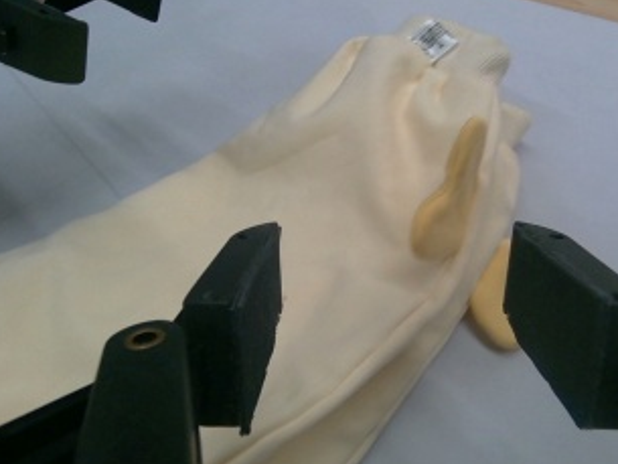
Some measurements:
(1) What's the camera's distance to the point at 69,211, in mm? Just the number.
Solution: 261
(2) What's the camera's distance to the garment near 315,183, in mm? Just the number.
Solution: 196
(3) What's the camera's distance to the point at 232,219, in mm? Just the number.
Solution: 215
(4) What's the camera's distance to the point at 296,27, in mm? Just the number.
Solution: 344
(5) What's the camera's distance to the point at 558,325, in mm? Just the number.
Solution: 76
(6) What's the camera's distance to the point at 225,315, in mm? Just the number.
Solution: 69
